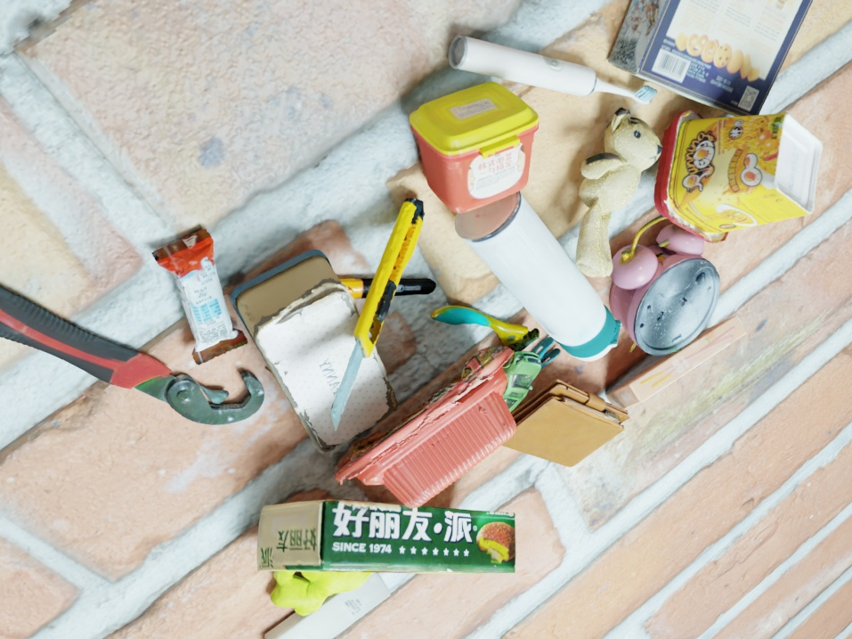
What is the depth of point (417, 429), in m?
0.703
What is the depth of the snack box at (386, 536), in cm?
80.1
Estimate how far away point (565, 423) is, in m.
0.891
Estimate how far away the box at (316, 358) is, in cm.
68.3
